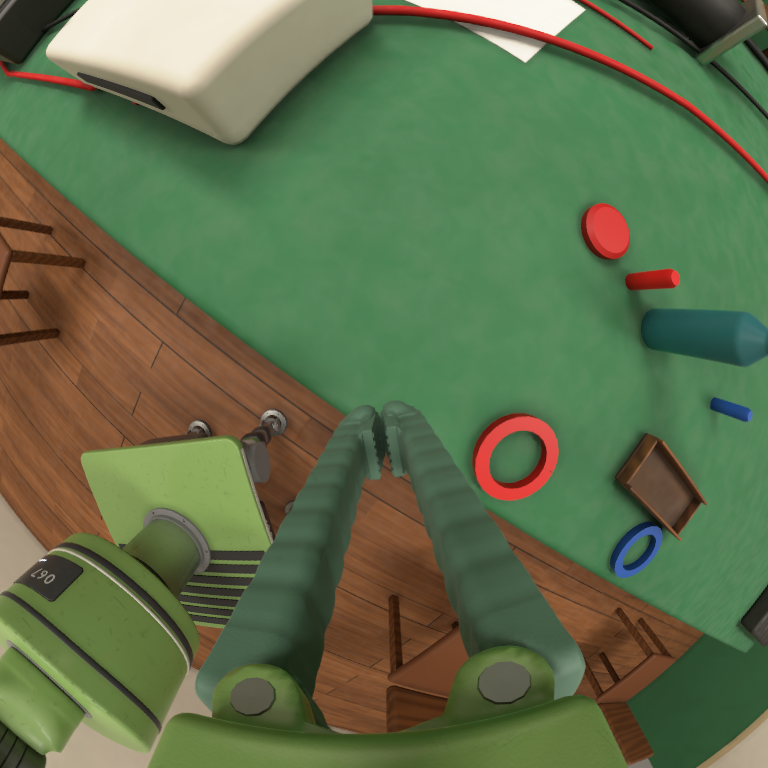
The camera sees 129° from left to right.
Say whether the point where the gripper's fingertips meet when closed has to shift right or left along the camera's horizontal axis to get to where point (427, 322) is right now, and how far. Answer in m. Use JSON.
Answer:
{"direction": "right", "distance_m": 0.046}

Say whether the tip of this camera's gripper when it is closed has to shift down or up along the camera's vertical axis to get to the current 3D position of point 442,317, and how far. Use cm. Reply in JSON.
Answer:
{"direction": "up", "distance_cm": 10.4}

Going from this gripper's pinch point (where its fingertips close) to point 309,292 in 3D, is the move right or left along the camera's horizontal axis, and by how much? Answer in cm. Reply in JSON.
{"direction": "left", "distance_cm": 7.8}

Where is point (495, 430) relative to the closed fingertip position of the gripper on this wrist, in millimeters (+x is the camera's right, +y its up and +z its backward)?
(123, -17, -127)

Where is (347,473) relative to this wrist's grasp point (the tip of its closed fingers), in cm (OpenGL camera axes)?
(-1.6, -0.7, 7.9)

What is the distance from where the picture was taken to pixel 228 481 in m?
0.638

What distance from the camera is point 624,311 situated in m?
0.350

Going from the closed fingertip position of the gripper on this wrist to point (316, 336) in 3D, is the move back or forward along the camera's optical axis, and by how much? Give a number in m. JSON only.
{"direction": "forward", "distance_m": 0.123}

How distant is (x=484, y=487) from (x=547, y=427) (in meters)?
0.100

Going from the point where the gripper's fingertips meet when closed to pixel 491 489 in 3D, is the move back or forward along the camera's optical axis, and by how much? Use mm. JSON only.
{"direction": "forward", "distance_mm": 141}

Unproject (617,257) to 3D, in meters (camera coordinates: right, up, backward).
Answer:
(0.280, 0.152, -0.324)

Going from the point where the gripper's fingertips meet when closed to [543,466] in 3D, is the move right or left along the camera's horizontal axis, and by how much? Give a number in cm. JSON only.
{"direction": "right", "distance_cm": 19.1}

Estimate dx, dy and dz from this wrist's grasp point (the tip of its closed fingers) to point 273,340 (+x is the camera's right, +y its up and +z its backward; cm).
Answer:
(-11.8, 8.1, -12.3)

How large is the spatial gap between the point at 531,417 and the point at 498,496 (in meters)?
0.102

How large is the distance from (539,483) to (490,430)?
0.099 meters

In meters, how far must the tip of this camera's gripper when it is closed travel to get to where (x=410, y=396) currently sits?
0.140

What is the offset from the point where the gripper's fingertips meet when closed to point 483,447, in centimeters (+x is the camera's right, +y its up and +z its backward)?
(11.0, -3.6, -13.1)

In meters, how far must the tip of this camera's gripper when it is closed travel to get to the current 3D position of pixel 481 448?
0.174

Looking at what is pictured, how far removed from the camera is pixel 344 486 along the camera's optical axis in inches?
5.64

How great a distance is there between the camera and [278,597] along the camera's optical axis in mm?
74
